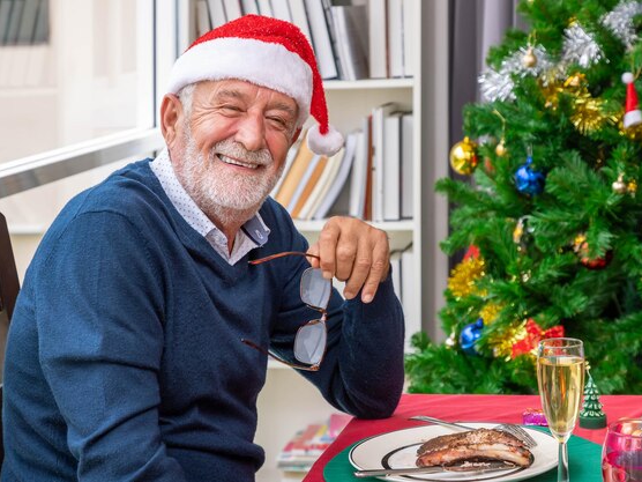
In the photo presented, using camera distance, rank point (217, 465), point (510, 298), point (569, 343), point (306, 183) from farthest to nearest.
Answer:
point (306, 183)
point (510, 298)
point (217, 465)
point (569, 343)

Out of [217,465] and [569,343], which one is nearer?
[569,343]

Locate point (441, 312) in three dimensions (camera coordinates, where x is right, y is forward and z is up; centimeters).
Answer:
(29, 261, -17)

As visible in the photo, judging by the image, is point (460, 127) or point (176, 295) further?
point (460, 127)

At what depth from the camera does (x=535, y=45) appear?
95.5 inches

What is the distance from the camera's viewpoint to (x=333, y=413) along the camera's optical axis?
3314 millimetres

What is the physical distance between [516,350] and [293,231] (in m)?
0.85

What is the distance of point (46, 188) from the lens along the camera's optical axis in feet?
8.35

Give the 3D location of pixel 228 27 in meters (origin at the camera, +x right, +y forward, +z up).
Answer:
(-0.14, 1.67, 0.33)

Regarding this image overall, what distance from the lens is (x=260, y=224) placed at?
166cm

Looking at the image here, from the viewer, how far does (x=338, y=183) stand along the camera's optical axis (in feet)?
10.0

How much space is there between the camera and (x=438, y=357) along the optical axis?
2.53m

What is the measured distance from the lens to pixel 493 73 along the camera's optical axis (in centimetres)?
251

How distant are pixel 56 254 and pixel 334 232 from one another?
0.37 metres

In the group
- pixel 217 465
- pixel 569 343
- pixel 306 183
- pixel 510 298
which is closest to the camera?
pixel 569 343

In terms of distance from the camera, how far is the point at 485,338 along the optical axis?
2.44 metres

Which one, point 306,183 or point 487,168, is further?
point 306,183

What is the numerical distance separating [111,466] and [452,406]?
54 centimetres

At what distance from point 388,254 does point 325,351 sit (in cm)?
21

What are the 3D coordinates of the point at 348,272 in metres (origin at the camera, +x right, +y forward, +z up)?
(0.04, 1.46, -0.04)

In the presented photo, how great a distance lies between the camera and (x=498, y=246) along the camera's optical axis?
2.47 m

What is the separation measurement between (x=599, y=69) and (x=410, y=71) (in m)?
0.74

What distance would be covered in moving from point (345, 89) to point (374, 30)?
0.74 ft
